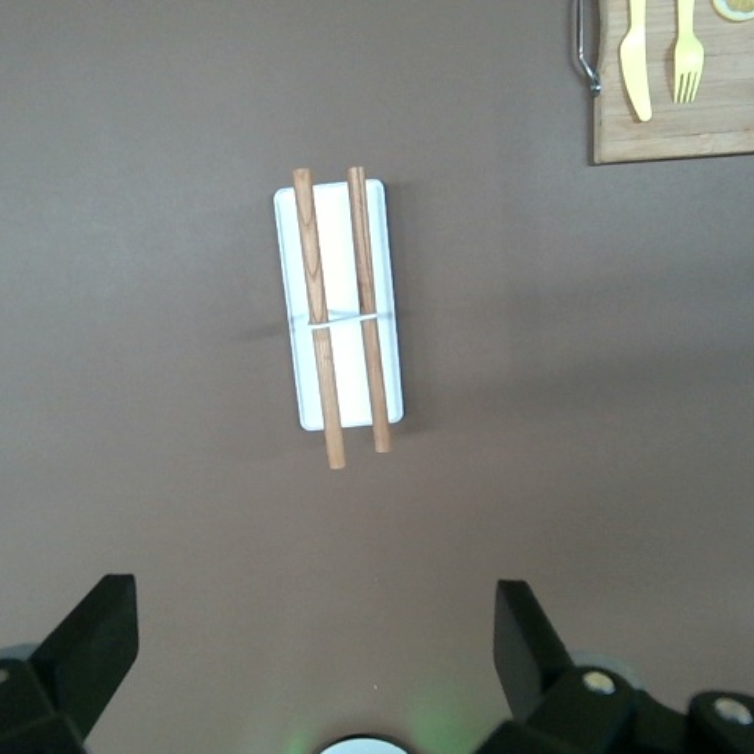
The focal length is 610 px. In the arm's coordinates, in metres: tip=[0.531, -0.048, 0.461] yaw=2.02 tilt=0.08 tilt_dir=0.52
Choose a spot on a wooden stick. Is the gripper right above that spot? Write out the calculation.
Wooden stick: pixel (303, 176)
Where the gripper would land: (341, 376)
Error right in the picture ≈ -0.023 m
Error up in the picture ≈ 0.166 m
Picture right, in the arm's axes = (cos(yaw), sin(yaw)) = (cos(2.02), sin(2.02)) = (-0.434, 0.901)
Picture up, in the arm's axes = (-sin(yaw), cos(yaw)) = (-0.901, -0.434)
Move = error right × picture right + error up × picture up = -0.023 × (-0.434, 0.901) + 0.166 × (-0.901, -0.434) = (-0.140, -0.093) m
New position = tip + move = (0.531, -0.048) + (-0.140, -0.093) = (0.391, -0.141) m
Distance to move = √((-0.140)² + (-0.093)²) = 0.168 m
Lined up (within 0.02 m)? 0.168 ≥ 0.02, so no
